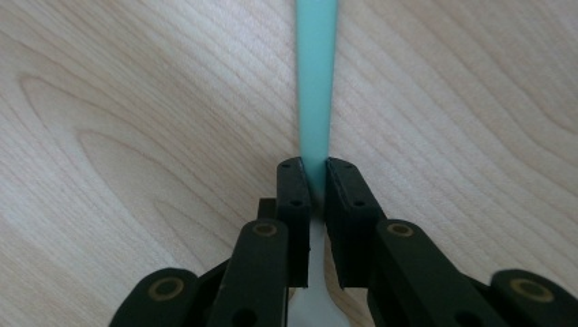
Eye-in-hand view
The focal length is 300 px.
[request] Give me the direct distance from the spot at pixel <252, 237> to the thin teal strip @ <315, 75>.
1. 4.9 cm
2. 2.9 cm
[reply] 1.
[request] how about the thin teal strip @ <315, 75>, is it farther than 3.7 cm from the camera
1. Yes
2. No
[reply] 1.
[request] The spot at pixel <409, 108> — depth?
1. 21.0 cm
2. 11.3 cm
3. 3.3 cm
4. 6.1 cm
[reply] 2.
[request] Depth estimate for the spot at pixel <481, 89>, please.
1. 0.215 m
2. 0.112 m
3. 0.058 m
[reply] 2.
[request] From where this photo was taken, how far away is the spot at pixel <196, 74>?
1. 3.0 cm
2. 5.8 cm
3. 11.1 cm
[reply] 3.
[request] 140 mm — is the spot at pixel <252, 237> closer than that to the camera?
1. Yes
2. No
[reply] 1.
